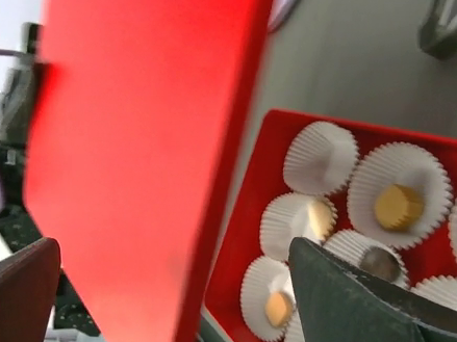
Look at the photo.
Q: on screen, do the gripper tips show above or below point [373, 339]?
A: above
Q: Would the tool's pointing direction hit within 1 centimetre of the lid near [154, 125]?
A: no
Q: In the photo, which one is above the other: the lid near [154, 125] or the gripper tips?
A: the lid near [154, 125]
